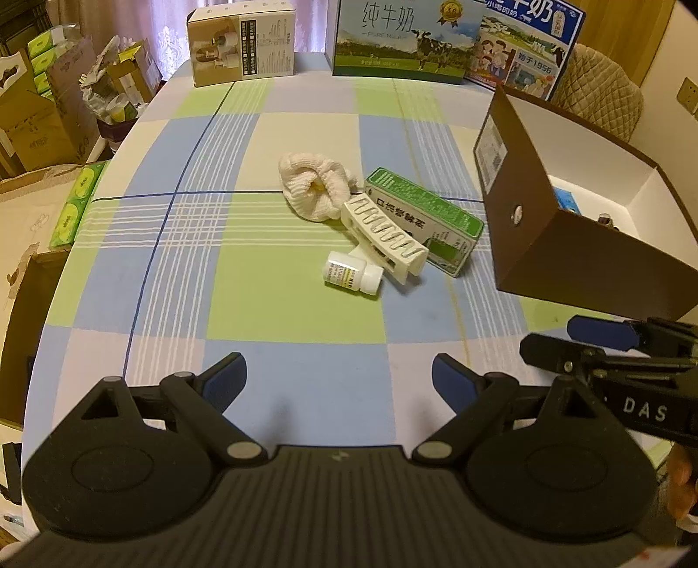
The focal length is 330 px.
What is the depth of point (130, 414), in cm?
6.5
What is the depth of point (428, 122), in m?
0.452
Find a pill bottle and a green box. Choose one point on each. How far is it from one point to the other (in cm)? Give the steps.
Pill bottle: at (345, 271), depth ≈ 26.5 cm
Green box: at (447, 229), depth ≈ 26.6 cm
Offset in the image plane ≈ 9.4 cm
Depth offset = 26.6 − 26.5 = 0.1 cm
Total distance = √(offset in the image plane² + depth offset²) = √(9.4² + 0.1²) = 9.4 cm
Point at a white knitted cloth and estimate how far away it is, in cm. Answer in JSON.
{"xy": [316, 182], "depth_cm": 29.7}
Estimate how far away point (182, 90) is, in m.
0.460
